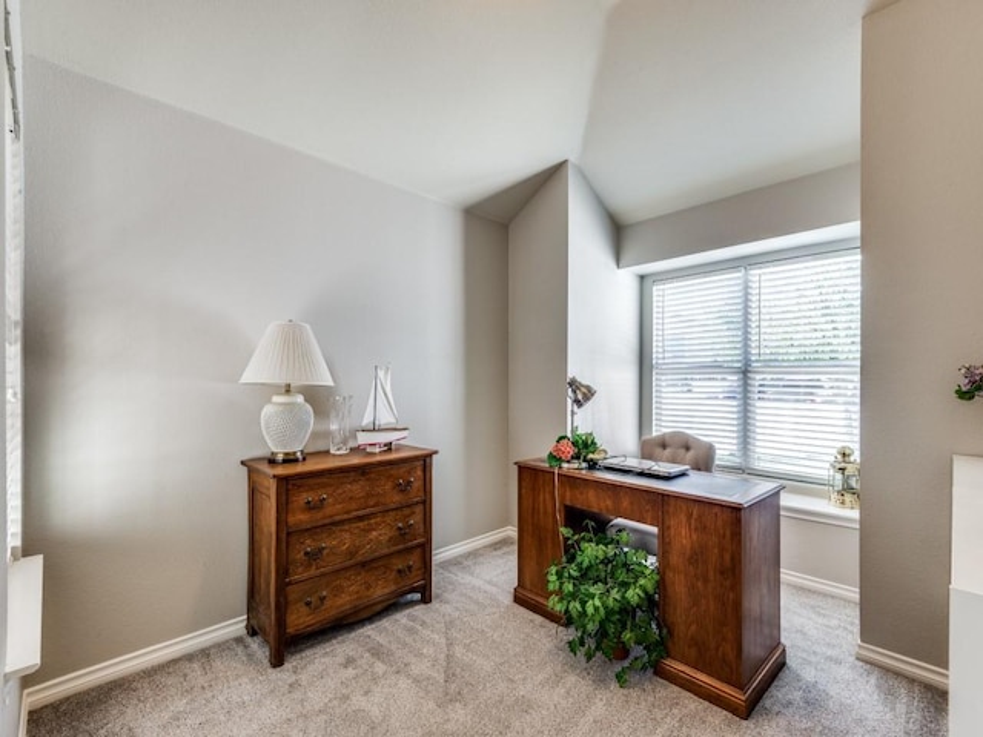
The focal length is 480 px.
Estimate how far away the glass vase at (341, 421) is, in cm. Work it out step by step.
Opposite edges: (340, 394), (339, 455)
Actual size ≈ 33.1 cm
Size in pixels = √((340 − 339)² + (455 − 394)²) = 61 px
Depth = focal length × actual size / size in pixels = 480 × 33.1 / 61 = 260.5 cm
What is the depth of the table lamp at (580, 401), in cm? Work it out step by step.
Opposite edges: (595, 388), (570, 435)
Actual size ≈ 28.6 cm
Size in pixels = √((595 − 570)² + (435 − 388)²) = 53 px
Depth = focal length × actual size / size in pixels = 480 × 28.6 / 53 = 259.0 cm
